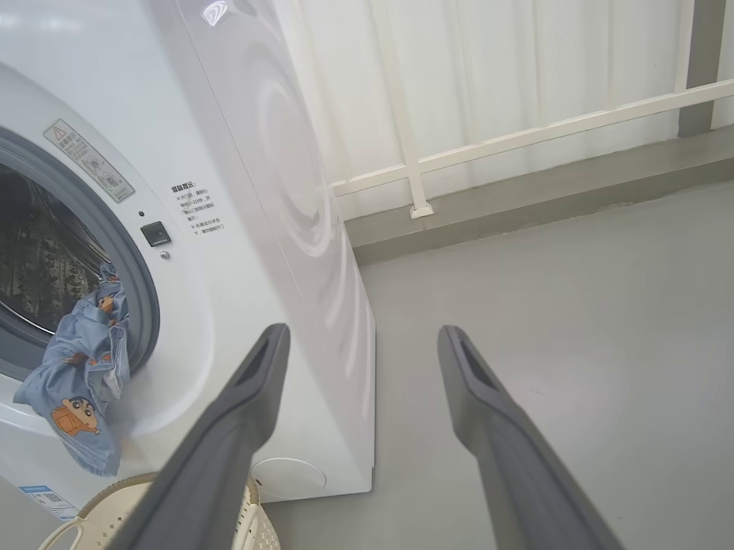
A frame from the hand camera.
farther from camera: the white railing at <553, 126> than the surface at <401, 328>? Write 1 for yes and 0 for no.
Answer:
1
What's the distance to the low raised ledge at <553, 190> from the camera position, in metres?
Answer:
1.195 metres
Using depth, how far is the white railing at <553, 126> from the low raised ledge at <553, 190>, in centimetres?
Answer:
19.6 centimetres
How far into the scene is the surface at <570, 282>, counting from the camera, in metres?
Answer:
0.889 metres
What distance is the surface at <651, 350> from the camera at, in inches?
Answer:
26.0 inches
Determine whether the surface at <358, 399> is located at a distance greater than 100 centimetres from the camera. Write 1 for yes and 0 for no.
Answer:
0
